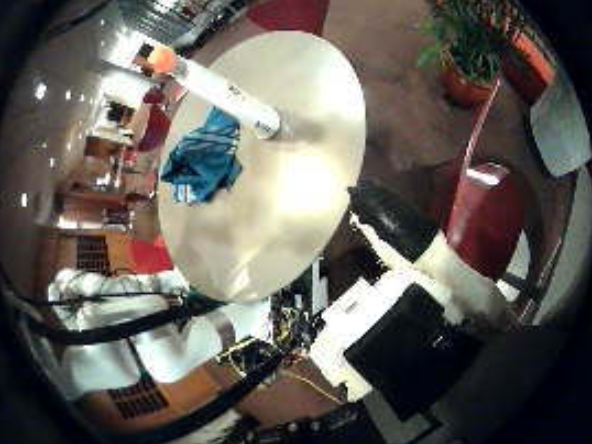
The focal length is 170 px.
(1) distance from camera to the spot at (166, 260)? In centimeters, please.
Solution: Approximately 117.1 cm.
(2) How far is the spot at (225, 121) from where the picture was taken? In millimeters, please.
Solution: About 421 mm.
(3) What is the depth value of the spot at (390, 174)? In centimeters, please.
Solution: 93.7 cm or so.
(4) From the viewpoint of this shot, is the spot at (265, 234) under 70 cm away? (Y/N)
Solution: Y
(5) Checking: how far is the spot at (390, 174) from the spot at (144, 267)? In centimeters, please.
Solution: I get 189.0 cm.
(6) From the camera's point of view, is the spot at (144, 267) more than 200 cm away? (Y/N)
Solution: N
